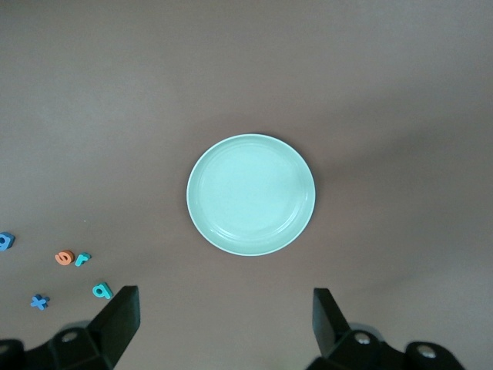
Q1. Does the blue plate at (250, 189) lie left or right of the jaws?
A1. Right

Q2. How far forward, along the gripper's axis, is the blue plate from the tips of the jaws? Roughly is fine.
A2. 13 inches

